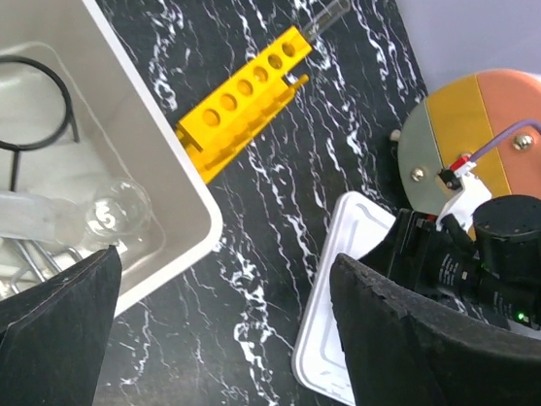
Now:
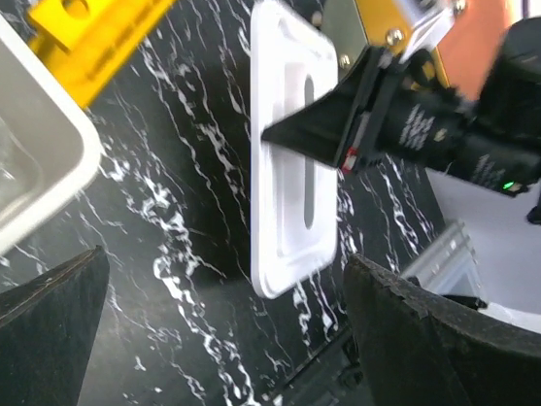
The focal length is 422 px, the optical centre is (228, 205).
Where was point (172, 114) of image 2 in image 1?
[265, 202]
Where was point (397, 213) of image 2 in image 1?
hidden
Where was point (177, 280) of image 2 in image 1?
[252, 345]
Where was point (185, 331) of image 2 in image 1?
[252, 393]
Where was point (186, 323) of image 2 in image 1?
[255, 386]
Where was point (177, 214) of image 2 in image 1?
[259, 287]
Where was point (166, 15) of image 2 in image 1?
[270, 123]
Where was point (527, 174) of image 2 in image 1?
moved
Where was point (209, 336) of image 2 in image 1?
[273, 402]
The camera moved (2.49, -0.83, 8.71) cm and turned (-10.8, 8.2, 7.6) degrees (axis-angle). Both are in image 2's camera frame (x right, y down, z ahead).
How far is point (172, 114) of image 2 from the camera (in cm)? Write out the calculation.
Same point in image 1: (265, 202)
Lens distortion: small
With the camera's turn undone = (265, 202) rotated by (10.8, -8.2, -7.6) degrees = (199, 121)
Shift in x = 199 - 172 = 27 px
Pixels from centre = 199 - 228 = -29 px
Depth = (focal length · move right - pixels from centre · move ahead) / shift = (422 · 2.49 - (-29) · 8.71) / 27 = (1050.78 - (-252.59)) / 27 = 1303.37 / 27 = 48.3 cm
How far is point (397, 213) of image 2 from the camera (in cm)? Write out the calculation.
Same point in image 1: hidden, so can't triangulate
Depth by eye ≈ 69.1 cm
